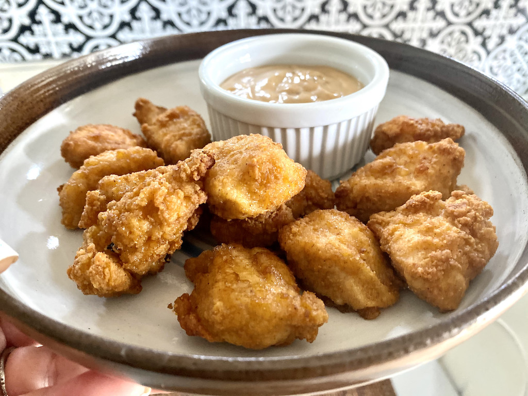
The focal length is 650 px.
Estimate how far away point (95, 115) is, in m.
0.272
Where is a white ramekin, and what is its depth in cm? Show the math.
Location: (298, 122)
Opposite edges: (198, 74), (374, 115)
Span in pixels = √((374 - 198)² + (115 - 74)²) = 181 px
Actual span ≈ 6.8 cm
Depth = focal length · actual span / span in pixels = 650 · 6.8 / 181 = 24.4 cm
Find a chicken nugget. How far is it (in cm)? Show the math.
Location: (246, 299)
Opposite edges: (185, 273), (327, 319)
Span in pixels = √((327 - 185)² + (319 - 273)²) = 149 px
Actual span ≈ 4.3 cm
Depth = focal length · actual span / span in pixels = 650 · 4.3 / 149 = 18.8 cm
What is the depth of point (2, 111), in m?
0.243
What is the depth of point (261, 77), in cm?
26.3
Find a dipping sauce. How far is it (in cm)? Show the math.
Location: (291, 83)
Opposite edges: (220, 84), (363, 84)
Span in pixels = 363 - 220 = 143 px
Actual span ≈ 5.6 cm
Depth = focal length · actual span / span in pixels = 650 · 5.6 / 143 = 25.5 cm
